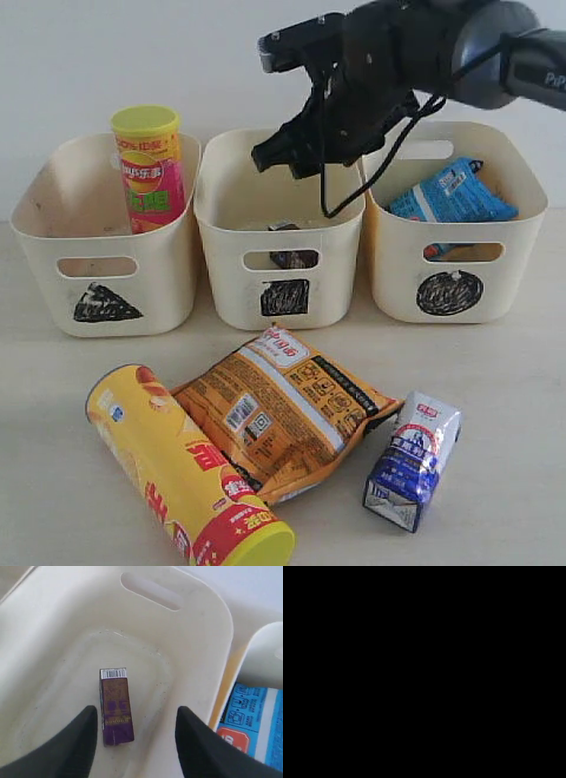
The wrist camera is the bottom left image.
The distance from the camera to point [63, 709] exceeds that to the square bin at [211, 632] by 2.9 inches.
The estimated depth of point [169, 712] from the camera is 10.5 inches.
Point [184, 592] and the purple carton at [116, 705] sit about 5.6 inches from each other.
Point [59, 596] is at a depth of 9.2 inches.
